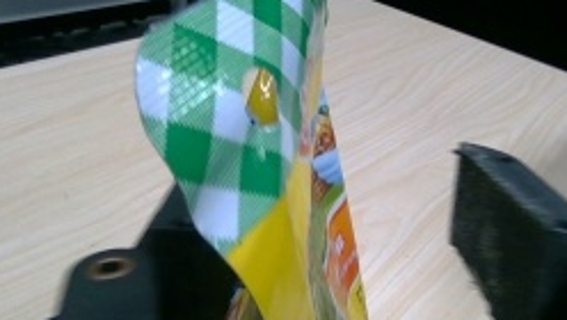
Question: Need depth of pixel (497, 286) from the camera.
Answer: That's 85 millimetres.

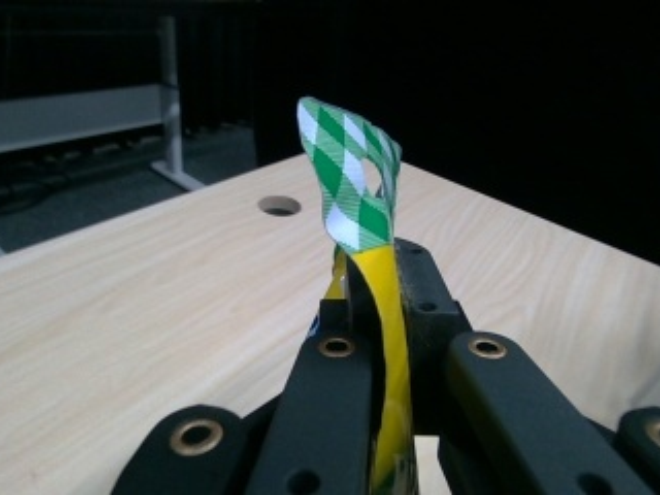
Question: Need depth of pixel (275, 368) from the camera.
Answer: That's 320 millimetres.

